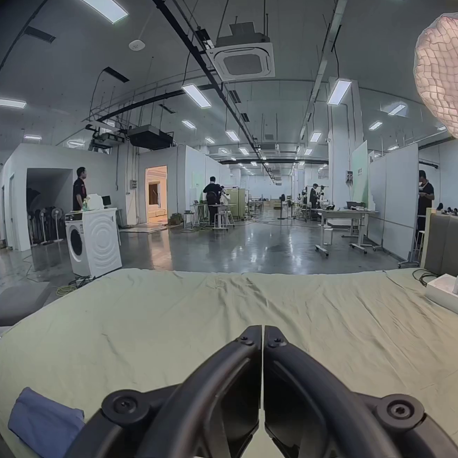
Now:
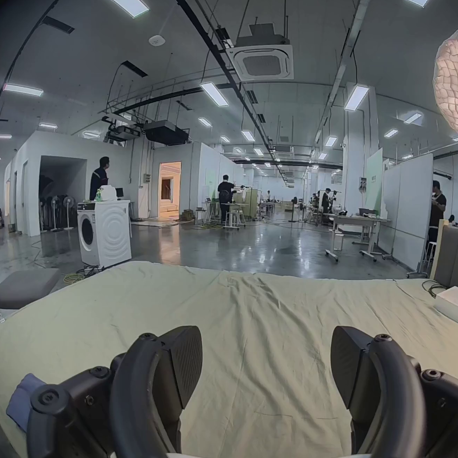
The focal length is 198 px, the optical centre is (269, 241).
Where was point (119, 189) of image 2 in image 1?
[106, 197]
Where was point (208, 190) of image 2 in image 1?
[195, 193]
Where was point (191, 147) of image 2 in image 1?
[176, 150]
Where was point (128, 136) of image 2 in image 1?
[112, 143]
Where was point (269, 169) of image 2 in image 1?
[255, 167]
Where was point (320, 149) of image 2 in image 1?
[305, 145]
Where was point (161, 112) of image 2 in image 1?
[144, 116]
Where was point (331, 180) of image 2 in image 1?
[318, 175]
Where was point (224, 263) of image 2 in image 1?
[215, 265]
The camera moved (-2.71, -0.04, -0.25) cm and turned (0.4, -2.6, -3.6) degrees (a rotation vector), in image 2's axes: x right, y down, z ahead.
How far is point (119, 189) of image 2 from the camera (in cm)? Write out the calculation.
In image 1: (106, 197)
Lens distortion: too large to triangulate
Depth ~ 568.5 cm
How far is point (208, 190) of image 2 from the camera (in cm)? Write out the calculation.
In image 1: (195, 193)
Lens distortion: too large to triangulate
Depth ~ 710.0 cm
